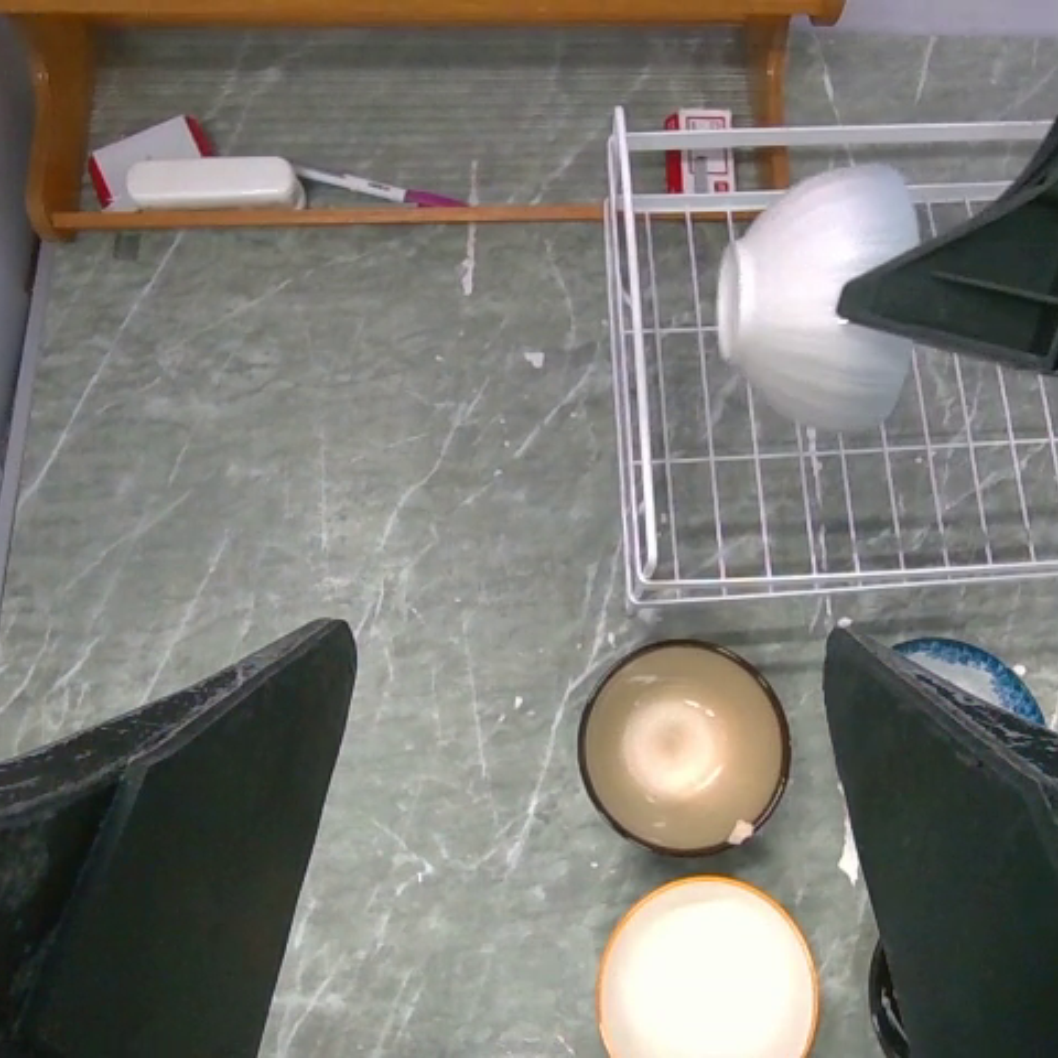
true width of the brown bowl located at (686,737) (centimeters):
11
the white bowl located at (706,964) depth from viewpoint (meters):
0.46
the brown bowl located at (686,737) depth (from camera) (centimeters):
50
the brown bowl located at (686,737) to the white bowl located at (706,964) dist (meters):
0.12
